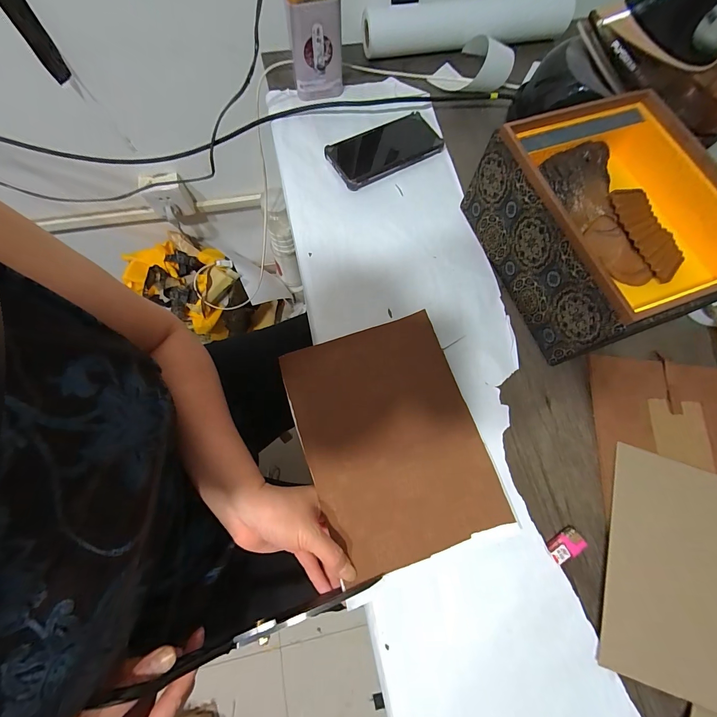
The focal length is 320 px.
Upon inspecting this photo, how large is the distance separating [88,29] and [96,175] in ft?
0.865

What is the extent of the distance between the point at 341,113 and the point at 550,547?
645 millimetres

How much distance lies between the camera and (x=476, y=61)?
1.715 ft

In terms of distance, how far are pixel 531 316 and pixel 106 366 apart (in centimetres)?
42.9

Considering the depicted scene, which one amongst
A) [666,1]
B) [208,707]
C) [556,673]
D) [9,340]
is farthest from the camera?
[208,707]

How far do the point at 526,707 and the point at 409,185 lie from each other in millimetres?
603

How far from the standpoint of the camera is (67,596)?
0.649ft

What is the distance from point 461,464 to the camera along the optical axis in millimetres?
355

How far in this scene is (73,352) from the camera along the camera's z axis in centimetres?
21.5

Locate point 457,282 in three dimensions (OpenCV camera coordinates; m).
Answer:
(0.131, -0.100, 0.426)

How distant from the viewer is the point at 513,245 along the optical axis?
386 millimetres

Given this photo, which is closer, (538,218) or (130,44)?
(538,218)

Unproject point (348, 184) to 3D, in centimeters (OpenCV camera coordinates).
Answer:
(-1.5, -24.8, 46.0)

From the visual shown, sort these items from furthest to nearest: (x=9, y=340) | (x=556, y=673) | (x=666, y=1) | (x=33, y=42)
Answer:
(x=33, y=42) > (x=666, y=1) > (x=556, y=673) > (x=9, y=340)

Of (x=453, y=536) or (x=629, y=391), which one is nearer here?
(x=453, y=536)

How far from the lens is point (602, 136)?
37.8 centimetres

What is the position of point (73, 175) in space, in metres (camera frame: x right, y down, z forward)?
(-0.609, -0.391, 0.688)

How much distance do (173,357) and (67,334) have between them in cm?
13.0

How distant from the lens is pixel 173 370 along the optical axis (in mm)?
336

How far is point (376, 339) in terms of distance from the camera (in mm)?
394

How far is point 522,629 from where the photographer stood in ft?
1.005

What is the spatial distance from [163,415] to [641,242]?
0.506 meters

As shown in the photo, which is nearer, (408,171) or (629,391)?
(629,391)
